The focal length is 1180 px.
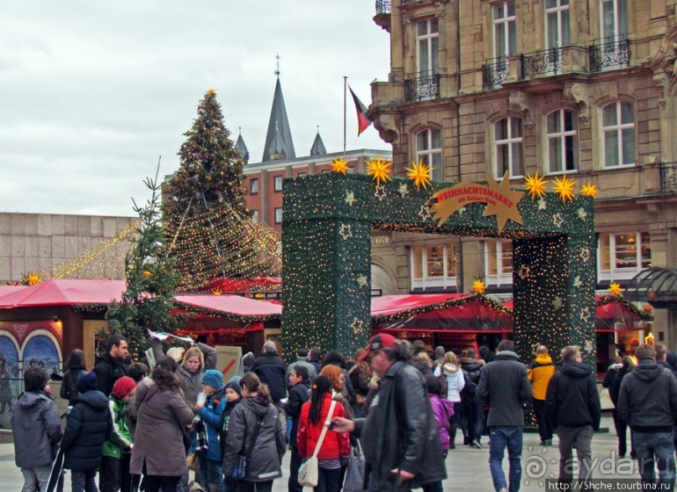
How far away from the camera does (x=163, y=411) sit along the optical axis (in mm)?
10961

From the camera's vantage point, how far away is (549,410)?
43.1 feet

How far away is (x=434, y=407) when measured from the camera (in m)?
13.3

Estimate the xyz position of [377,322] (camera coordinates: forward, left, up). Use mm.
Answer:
(26750, -891, -1725)

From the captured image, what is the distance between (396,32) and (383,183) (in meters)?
22.7

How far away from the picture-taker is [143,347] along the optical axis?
68.8 feet

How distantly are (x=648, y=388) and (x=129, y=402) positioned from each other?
536cm

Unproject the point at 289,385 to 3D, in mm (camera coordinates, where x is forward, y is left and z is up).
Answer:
(13352, 549, -1580)

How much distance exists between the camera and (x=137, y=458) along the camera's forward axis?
11.1 metres

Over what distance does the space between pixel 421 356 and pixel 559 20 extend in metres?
23.9

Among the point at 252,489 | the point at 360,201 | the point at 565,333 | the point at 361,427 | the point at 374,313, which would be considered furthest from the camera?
the point at 374,313

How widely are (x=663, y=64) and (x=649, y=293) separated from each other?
23.9 feet

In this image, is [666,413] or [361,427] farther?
[666,413]

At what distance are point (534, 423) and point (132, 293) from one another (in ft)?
24.7

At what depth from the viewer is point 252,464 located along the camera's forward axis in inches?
430

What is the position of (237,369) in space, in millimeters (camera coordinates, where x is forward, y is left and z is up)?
(18156, 1544, -1892)

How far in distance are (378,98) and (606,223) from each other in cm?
922

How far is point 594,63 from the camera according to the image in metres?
35.7

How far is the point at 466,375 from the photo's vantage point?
65.2 ft

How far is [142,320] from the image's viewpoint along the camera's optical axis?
70.5ft

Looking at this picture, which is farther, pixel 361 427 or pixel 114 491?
pixel 114 491

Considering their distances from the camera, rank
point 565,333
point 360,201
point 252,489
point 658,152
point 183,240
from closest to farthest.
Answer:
point 252,489, point 360,201, point 565,333, point 658,152, point 183,240

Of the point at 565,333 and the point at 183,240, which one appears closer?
the point at 565,333
